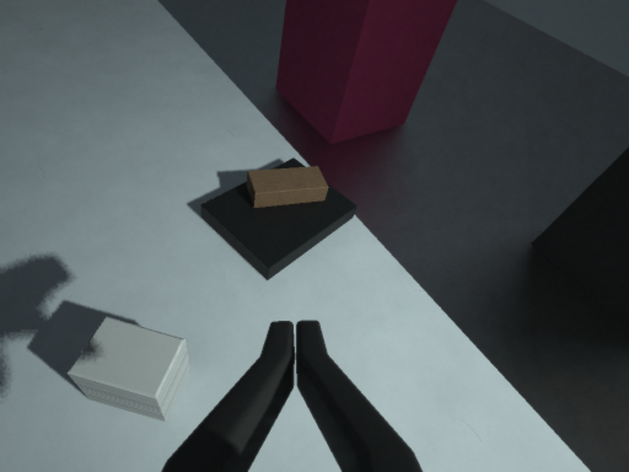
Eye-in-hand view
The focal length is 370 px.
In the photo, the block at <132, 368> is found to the left of the gripper.
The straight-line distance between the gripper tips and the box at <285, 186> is 10.2 in.
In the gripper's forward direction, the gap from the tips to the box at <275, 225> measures 9.2 in.
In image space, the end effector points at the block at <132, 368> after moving down.
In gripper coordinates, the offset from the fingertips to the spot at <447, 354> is 5.2 in to the right, 5.7 in down and 6.0 in forward.
